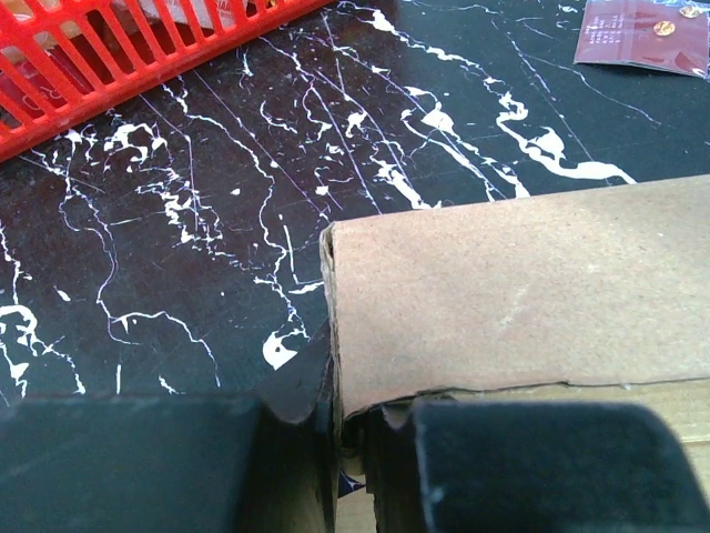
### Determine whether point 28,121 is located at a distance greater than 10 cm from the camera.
yes

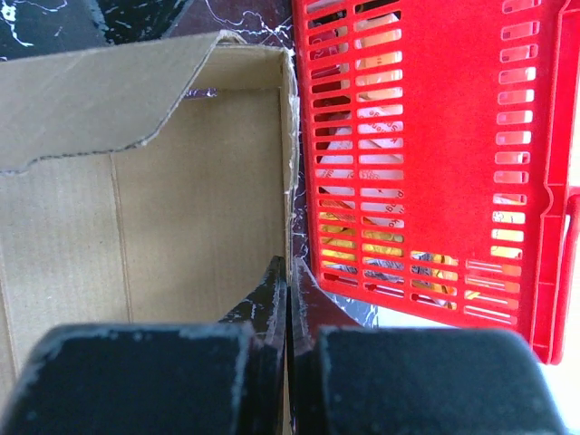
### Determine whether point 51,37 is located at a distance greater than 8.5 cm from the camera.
yes

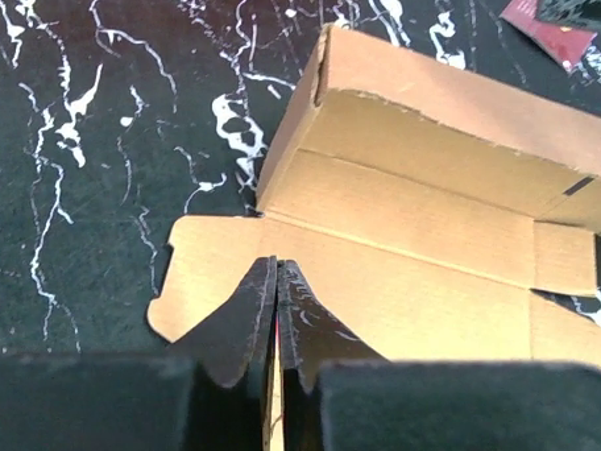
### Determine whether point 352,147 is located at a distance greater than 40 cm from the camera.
no

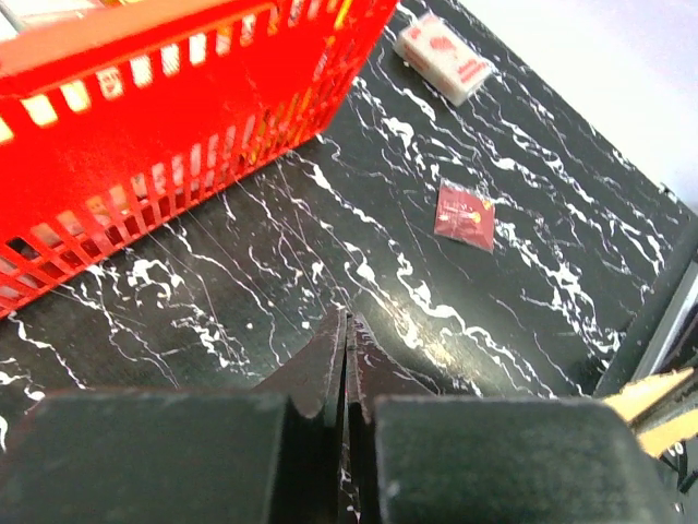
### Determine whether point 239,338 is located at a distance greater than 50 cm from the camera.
no

